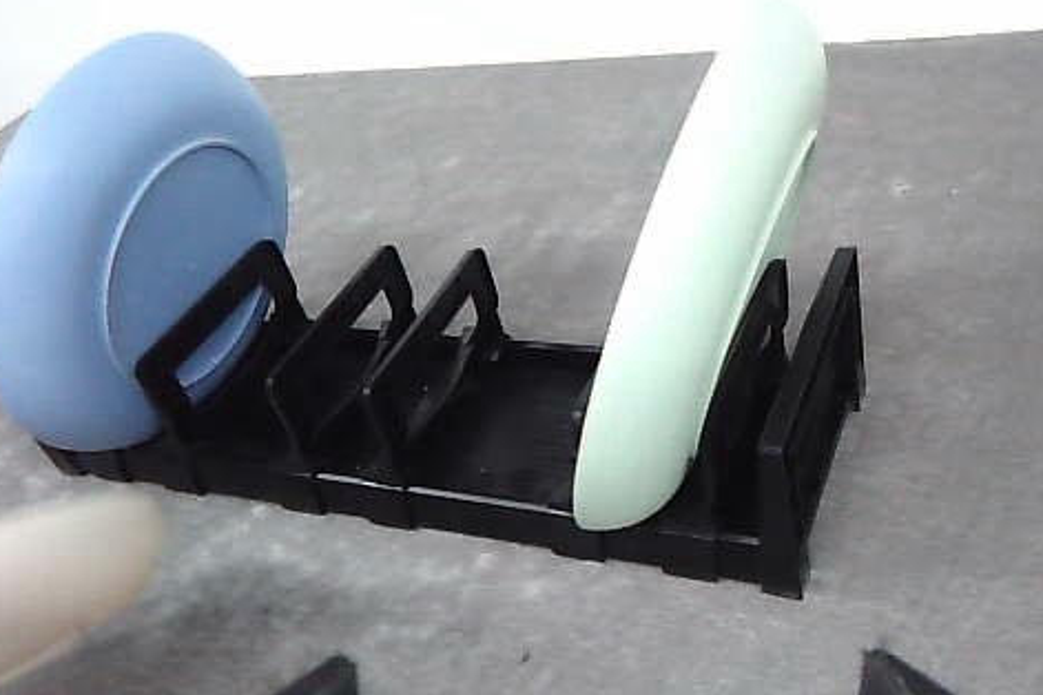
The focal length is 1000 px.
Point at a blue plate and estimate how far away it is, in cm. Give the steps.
Pixel: (140, 178)
Endpoints: (3, 404), (232, 67)
Size in the image = √((232 - 3)² + (404 - 67)²) = 407 px
Real size ≈ 17.6 cm
Distance = focal length · real size / size in the image = 1000 · 17.6 / 407 = 43.2 cm
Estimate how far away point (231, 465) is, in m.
0.47
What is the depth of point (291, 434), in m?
0.43
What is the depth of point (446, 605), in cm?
40.7
